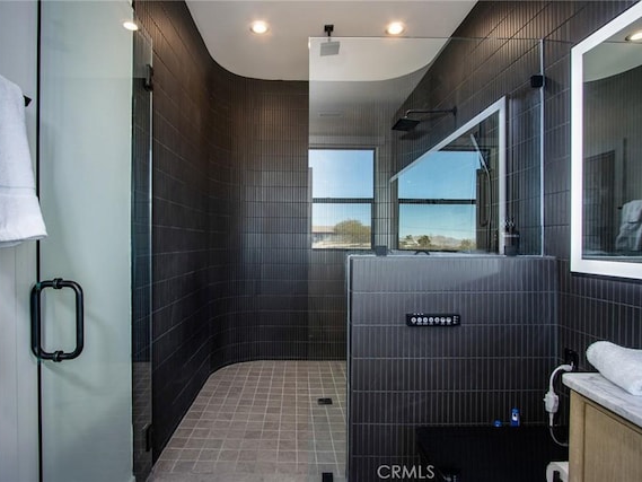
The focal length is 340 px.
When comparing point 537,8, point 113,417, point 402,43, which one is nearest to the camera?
point 113,417

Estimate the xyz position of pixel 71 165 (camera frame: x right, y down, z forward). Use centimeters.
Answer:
(-97, -29, 129)

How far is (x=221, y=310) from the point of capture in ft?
11.2

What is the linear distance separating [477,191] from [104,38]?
206 cm

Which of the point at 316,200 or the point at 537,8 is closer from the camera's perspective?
the point at 537,8

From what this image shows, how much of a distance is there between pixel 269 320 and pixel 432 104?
8.29 ft

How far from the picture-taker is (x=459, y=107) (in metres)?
2.29

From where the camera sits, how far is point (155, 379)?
190 centimetres

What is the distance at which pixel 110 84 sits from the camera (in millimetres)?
1468

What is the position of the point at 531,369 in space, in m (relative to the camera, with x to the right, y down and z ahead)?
(1.05, 0.64, 1.75)

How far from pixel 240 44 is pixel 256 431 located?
3072mm

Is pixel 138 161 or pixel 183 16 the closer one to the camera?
pixel 138 161

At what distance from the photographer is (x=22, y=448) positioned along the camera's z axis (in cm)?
110

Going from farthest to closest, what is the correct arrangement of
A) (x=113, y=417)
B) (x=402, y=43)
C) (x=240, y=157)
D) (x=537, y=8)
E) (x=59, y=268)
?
(x=240, y=157) > (x=402, y=43) > (x=537, y=8) > (x=113, y=417) > (x=59, y=268)

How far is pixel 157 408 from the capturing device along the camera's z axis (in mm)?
1925

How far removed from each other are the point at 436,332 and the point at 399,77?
1.60 metres

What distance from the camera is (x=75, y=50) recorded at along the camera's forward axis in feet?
4.26

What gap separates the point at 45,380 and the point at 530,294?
2.14m

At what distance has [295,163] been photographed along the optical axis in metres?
3.61

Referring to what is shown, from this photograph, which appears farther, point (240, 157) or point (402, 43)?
point (240, 157)

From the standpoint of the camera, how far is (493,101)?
6.86ft

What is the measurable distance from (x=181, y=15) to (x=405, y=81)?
1.63 metres

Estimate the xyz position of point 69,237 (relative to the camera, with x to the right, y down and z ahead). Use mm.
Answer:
(-977, -13, 1291)
